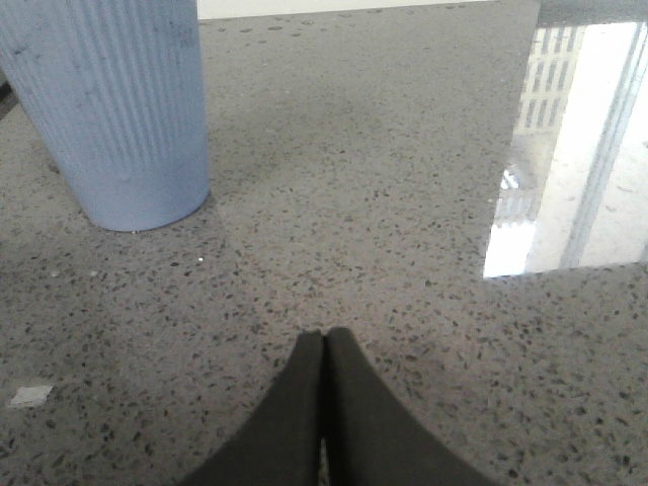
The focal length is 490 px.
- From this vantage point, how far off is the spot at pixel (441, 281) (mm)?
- 186 mm.
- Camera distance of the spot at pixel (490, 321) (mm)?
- 170 mm.
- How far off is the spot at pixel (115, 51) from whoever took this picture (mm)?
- 158 mm.
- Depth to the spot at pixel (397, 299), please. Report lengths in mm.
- 179 mm.
